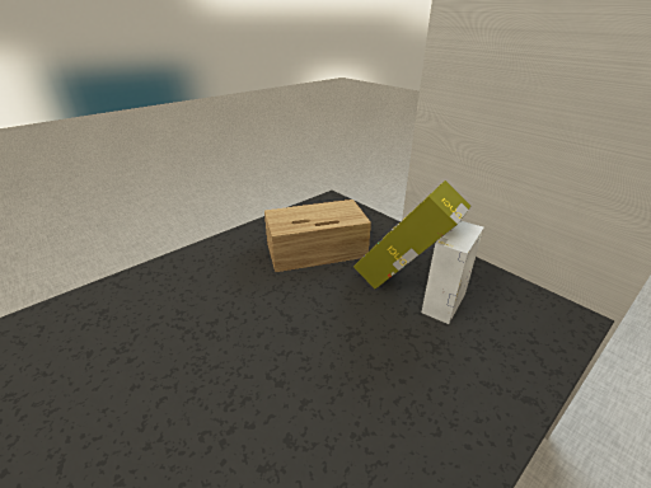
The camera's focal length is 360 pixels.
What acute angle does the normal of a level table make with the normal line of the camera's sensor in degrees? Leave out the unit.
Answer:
57
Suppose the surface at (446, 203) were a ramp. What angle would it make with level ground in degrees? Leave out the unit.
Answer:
34
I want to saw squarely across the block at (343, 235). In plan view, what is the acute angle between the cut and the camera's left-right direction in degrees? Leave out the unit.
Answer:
74
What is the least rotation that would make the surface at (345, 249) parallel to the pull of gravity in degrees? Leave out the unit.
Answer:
0
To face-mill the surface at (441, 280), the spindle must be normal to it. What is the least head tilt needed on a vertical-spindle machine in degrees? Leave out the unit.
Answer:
90
